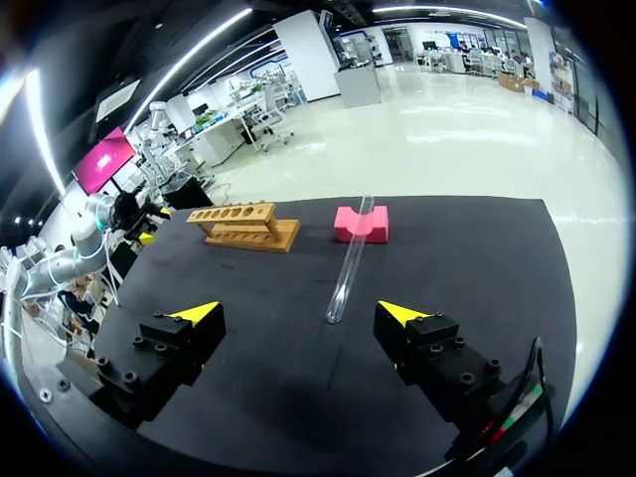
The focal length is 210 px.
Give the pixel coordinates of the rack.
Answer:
[243,225]

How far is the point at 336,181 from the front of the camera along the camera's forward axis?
188.8cm

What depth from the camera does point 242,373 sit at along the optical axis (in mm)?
236

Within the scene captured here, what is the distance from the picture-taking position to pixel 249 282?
0.347 m

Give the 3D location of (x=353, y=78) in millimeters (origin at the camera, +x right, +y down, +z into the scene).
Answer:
(820, -2611, 2810)

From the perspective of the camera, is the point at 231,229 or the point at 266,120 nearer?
the point at 231,229

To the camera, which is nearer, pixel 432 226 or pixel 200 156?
pixel 432 226

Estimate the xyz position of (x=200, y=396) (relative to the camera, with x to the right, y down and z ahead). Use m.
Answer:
(-0.163, 0.256, 0.219)

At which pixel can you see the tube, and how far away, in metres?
[350,262], 0.300 metres

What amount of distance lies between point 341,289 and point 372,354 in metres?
0.101

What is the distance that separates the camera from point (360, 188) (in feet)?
5.588

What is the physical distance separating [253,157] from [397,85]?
3433 mm

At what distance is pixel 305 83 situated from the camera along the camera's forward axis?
4.084 meters

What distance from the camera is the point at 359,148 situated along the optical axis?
2.173m

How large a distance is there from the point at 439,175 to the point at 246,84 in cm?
426.7

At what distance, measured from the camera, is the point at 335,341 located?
0.766ft

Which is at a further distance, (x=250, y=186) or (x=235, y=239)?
(x=250, y=186)

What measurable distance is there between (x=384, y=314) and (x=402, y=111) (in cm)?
336.0

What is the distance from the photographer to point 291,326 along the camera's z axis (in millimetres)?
268
